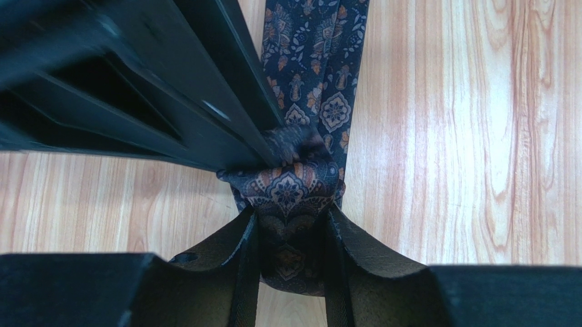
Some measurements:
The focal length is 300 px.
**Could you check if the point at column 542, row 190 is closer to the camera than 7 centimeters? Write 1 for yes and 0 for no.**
0

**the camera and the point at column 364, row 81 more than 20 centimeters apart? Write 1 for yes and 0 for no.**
0

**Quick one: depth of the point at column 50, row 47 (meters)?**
0.059 meters

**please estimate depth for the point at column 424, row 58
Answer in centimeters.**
15.5 centimeters

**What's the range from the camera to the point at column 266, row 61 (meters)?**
0.158 meters

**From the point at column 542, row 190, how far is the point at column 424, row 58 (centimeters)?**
8.6 centimeters

